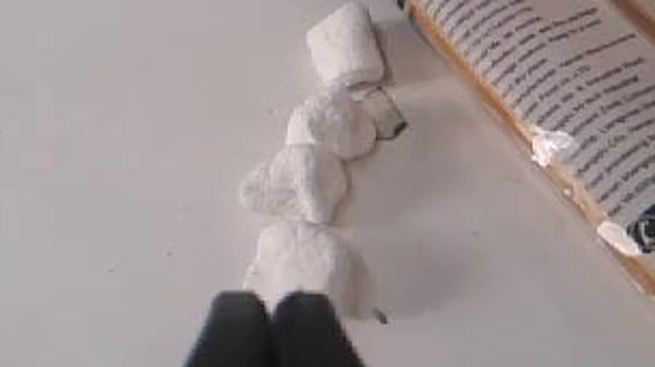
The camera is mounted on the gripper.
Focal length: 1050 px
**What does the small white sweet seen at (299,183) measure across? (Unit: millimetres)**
Maybe 27 mm.

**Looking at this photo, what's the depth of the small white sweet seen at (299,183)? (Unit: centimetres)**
Approximately 28.7 cm.

